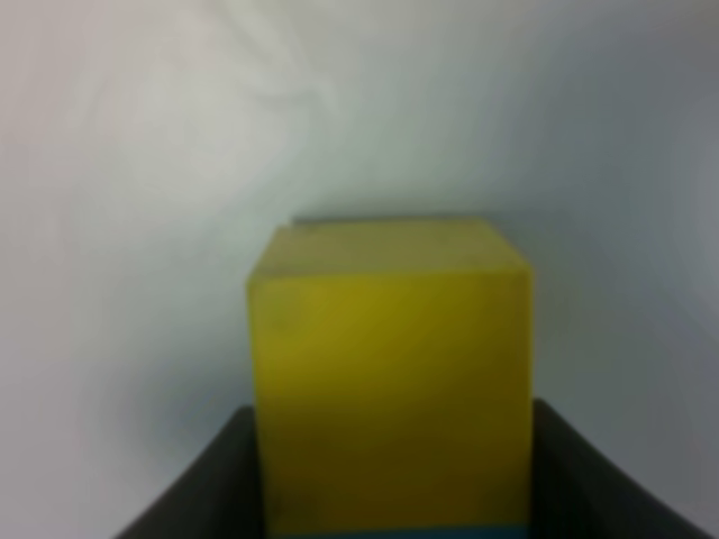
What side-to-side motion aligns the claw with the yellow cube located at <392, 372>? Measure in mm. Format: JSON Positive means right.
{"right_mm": 2}
